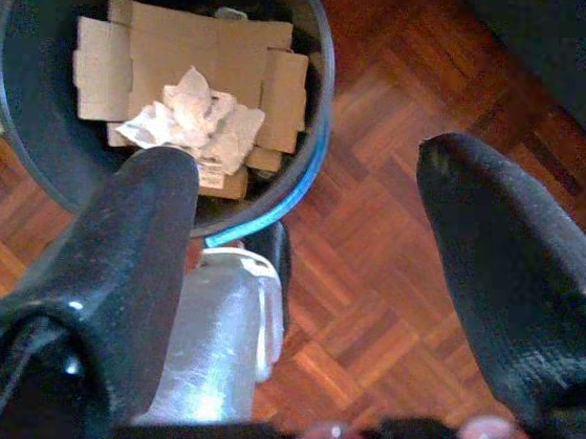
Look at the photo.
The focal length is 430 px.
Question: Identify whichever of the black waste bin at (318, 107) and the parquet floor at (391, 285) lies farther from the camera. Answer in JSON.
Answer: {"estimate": "parquet floor"}

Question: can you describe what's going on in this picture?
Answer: the camera is looking down past two gripper fingers at a wooden parquet floor. there's a round bin holding cardboard and crumpled paper, with a shiny silver-grey cylindrical object next to it.

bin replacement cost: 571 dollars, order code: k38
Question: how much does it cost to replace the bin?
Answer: replacing the bin costs 571 dollars.

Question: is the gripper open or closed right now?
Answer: it's open, with a wide gap between the two fingers.

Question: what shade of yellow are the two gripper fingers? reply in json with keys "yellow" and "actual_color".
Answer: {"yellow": false, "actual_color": "black"}

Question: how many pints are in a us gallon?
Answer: there are 8 pints in a us gallon.

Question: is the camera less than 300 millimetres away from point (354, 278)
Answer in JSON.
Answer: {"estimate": false}

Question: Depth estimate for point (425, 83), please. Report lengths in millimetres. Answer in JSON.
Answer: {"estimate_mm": 574}

